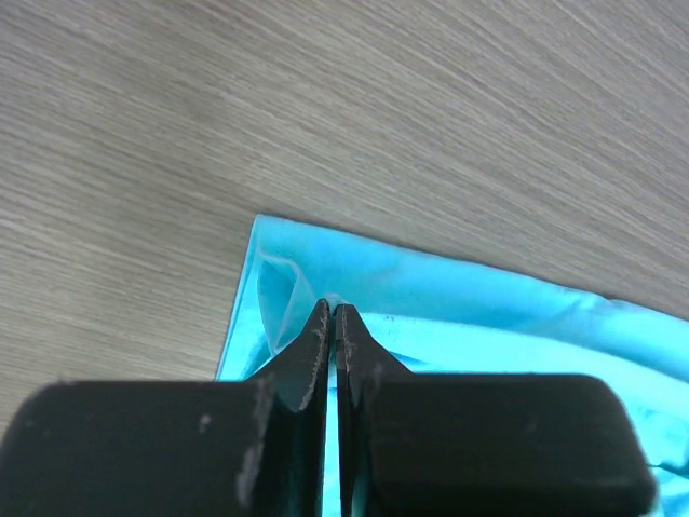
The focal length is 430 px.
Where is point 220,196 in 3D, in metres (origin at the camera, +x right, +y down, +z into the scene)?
(-0.060, -0.030, 0.205)

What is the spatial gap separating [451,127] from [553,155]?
73mm

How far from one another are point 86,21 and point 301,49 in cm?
9.3

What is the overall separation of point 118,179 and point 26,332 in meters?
0.08

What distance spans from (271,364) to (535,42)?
0.810ft

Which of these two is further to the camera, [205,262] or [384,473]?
[205,262]

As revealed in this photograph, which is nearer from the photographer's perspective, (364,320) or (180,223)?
(180,223)

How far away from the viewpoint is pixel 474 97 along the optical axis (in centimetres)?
23.7

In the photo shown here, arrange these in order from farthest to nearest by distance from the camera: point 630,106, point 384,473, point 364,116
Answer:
point 630,106 → point 364,116 → point 384,473

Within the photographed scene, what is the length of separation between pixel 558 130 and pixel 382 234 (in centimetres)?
13.0

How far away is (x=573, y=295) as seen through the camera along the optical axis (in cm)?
27.6

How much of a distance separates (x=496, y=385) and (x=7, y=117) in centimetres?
22.0

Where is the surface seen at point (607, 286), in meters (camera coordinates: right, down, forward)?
(0.180, 0.019, 0.287)

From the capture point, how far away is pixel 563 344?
0.27 m

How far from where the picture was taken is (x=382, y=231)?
0.23 metres

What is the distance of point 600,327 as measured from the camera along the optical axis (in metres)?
0.28

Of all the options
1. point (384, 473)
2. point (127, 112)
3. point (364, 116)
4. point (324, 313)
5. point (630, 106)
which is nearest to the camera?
point (384, 473)

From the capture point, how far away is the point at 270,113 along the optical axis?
0.21 meters

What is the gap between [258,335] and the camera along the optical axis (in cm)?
21.9

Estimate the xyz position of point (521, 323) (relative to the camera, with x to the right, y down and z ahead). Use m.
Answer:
(0.111, 0.041, 0.266)

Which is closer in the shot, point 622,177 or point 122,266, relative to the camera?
point 122,266

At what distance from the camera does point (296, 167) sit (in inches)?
8.42

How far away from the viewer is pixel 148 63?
7.39 inches
